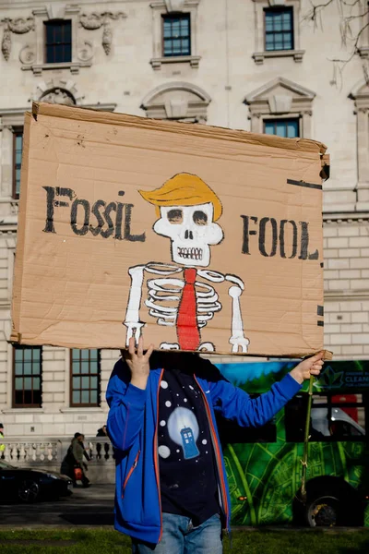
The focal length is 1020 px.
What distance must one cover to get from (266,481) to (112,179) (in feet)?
36.0

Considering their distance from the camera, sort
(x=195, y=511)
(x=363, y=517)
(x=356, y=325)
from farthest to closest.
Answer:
(x=356, y=325) → (x=363, y=517) → (x=195, y=511)

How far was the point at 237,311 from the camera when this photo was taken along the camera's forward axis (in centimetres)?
526

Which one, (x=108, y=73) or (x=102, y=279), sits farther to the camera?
(x=108, y=73)

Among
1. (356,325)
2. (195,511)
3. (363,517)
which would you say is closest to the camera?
(195,511)

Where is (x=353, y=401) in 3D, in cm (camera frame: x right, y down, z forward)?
(265, 194, 1602)

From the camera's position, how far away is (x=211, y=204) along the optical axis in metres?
5.34

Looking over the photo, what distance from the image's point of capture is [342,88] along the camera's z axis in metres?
33.9

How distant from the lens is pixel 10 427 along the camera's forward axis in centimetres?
3384

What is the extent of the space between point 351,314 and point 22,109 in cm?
1309

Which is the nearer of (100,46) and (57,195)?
(57,195)

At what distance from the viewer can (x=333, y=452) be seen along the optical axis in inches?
616

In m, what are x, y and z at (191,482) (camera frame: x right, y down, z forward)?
(0.03, 0.97, 4.84)

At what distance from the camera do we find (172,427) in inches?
193

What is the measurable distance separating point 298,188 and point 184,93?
29.6 meters

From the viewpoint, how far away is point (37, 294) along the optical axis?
4926 mm

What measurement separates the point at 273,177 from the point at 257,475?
10.6 metres

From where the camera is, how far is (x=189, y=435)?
16.1ft

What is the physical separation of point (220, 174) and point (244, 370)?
1052cm

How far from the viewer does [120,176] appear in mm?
5238

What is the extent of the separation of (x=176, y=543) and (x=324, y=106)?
30299mm

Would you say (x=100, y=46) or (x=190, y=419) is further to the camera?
(x=100, y=46)

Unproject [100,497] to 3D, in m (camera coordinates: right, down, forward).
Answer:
(-2.09, 5.45, 25.38)
